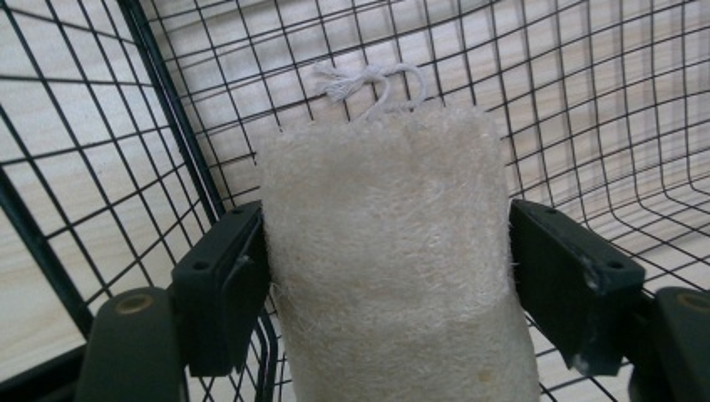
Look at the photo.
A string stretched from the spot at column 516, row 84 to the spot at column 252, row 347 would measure 0.160 m.
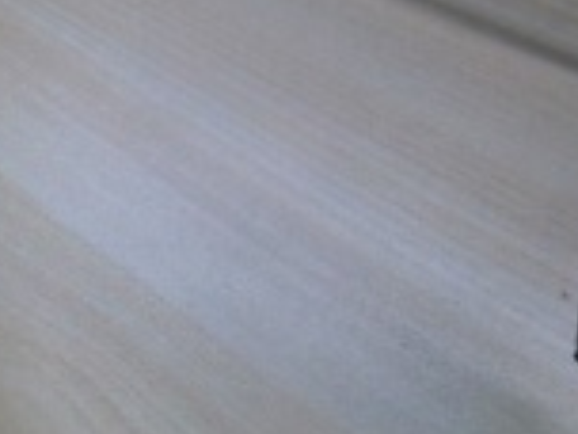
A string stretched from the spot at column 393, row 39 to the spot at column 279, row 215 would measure 0.046 m.
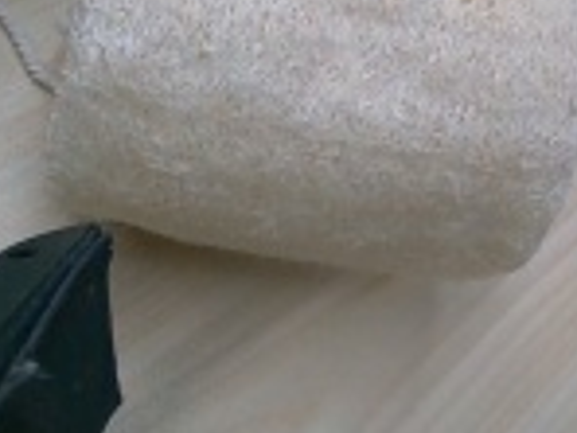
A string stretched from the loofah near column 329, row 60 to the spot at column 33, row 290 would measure 0.061 m.
